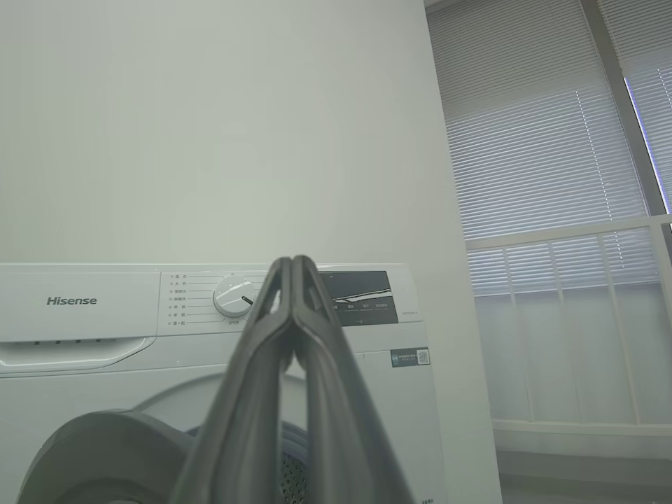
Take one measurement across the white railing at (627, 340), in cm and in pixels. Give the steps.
Physical span ≈ 95.2 cm
Edge pixels: (612, 222), (640, 435)
Span in the image = √((640 - 612)² + (435 - 222)²) = 215 px
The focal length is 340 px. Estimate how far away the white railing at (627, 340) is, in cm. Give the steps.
Distance from the camera = focal length × physical span / span in the image = 340 × 95.2 / 215 = 150.5 cm
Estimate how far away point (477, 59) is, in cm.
171.6
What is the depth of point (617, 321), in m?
1.477
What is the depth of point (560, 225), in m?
1.551
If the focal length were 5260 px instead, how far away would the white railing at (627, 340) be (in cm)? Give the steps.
Distance from the camera = focal length × physical span / span in the image = 5260 × 95.2 / 215 = 2329.1 cm
